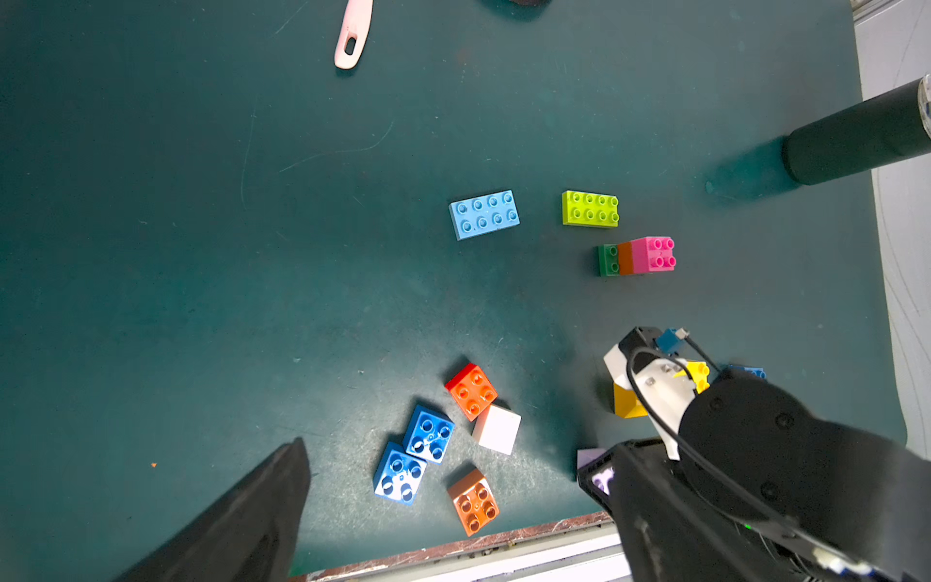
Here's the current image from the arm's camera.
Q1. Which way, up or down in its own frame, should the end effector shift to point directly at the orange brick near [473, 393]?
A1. down

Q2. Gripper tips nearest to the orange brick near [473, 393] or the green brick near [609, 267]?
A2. the orange brick

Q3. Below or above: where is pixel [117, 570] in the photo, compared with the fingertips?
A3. below

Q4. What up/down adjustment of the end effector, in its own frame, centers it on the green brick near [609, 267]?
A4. down: 0.050 m

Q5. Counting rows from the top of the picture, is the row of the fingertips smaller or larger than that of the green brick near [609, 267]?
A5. larger

